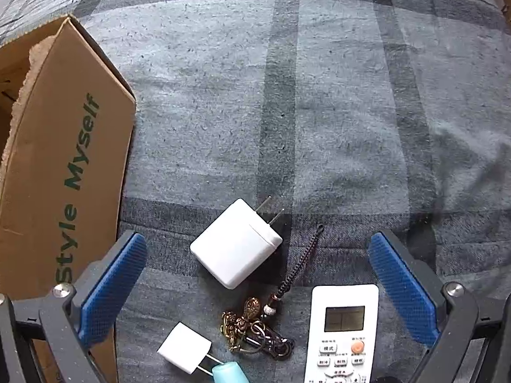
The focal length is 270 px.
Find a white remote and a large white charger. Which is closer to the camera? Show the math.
White remote: pixel (342, 346), depth ≈ 14.3 cm
Large white charger: pixel (236, 242), depth ≈ 16.9 cm
Depths: 14.3 < 16.9
Closer: white remote
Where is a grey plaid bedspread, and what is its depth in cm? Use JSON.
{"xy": [309, 67], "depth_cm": 23.6}
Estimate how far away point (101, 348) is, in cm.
13.9
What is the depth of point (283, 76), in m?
0.235
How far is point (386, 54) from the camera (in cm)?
23.8
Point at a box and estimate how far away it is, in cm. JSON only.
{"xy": [66, 156], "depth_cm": 14.2}
